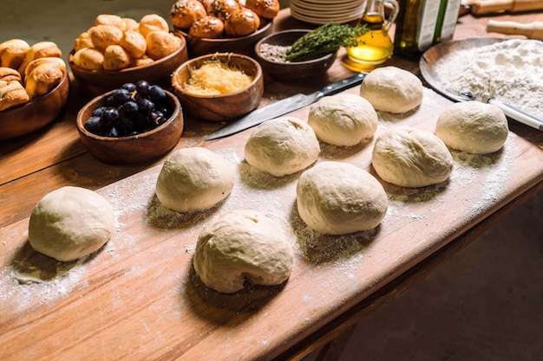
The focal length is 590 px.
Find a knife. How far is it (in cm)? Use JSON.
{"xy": [284, 106], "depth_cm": 89.5}
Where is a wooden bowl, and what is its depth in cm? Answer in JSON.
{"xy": [128, 74], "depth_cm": 88.3}
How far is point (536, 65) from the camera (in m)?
0.930
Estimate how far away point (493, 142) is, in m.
0.781
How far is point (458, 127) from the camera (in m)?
0.792
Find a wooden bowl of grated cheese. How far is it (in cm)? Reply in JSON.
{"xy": [219, 86], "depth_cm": 88.0}
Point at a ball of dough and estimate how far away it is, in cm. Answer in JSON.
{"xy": [242, 252], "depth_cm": 64.7}
